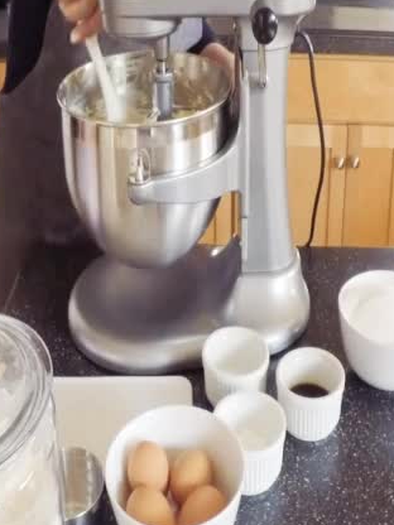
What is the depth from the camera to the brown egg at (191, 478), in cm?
71.3
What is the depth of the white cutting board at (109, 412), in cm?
88.4
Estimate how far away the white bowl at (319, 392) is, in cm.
82.6
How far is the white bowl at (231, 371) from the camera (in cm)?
88.6
